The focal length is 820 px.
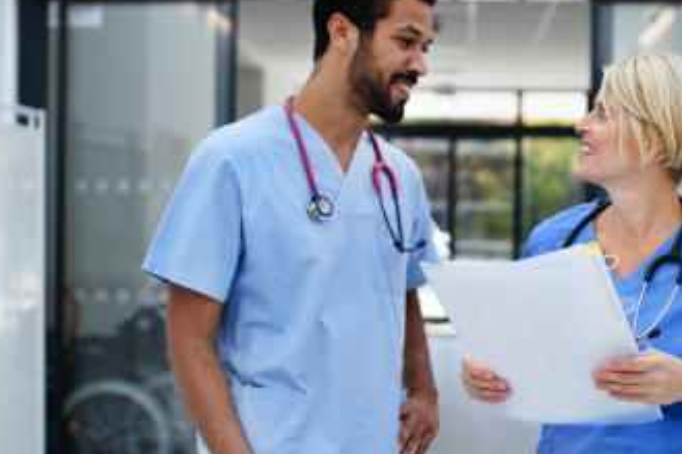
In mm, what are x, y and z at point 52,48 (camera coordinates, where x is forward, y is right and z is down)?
(3464, -1199, -741)

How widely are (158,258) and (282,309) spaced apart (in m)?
0.19

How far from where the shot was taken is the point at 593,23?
10.5 ft

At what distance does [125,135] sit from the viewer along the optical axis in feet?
11.2

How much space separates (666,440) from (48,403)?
2906mm

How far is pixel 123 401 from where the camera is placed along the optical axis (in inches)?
134

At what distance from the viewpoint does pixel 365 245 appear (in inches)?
49.2

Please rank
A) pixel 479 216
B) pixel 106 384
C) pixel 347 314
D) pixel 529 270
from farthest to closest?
pixel 479 216 → pixel 106 384 → pixel 347 314 → pixel 529 270

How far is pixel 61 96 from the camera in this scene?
136 inches

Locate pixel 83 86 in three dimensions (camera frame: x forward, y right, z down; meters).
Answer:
(3.46, -1.07, -0.59)

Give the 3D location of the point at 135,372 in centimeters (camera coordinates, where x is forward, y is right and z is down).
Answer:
(342, -86, 61)

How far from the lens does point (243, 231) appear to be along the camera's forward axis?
3.85ft

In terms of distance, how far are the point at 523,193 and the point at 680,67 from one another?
18.8 feet

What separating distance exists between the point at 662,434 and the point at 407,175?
0.59 meters

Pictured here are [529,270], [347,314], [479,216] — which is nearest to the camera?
[529,270]

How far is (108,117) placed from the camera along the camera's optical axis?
344 centimetres

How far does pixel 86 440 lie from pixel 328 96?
8.69 ft

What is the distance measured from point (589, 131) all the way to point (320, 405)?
1.81 ft

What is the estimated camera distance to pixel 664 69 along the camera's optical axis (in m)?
1.08

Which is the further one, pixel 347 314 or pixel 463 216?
pixel 463 216

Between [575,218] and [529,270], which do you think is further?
[575,218]

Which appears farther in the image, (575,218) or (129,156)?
(129,156)

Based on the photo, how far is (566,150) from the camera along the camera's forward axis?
6.66 m
